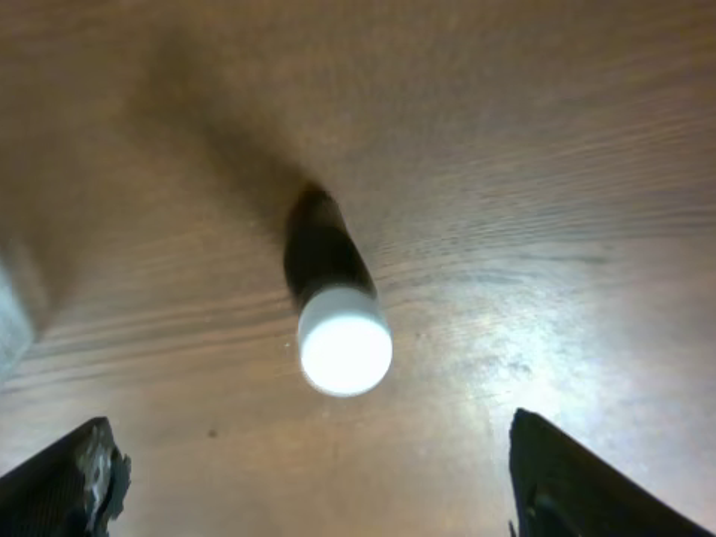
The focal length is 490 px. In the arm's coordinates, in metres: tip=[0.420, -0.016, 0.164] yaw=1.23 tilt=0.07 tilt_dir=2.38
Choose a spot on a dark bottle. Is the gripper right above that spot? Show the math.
Dark bottle: pixel (343, 327)
Spot straight below the gripper: (286, 218)
Error right in the picture ≈ 0.016 m
Error up in the picture ≈ -0.004 m
Picture right, in the arm's axes = (cos(yaw), sin(yaw)) = (cos(1.23), sin(1.23)) = (0.334, 0.942)
Picture up, in the arm's axes = (-sin(yaw), cos(yaw)) = (-0.942, 0.334)
Move = error right × picture right + error up × picture up = 0.016 × (0.334, 0.942) + (-0.004) × (-0.942, 0.334) = (0.009, 0.014) m
New position = tip + move = (0.420, -0.016) + (0.009, 0.014) = (0.429, -0.002) m
Distance to move = √(0.009² + 0.014²) = 0.017 m
Lined up (within 0.02 m)? 0.017 < 0.02, so yes
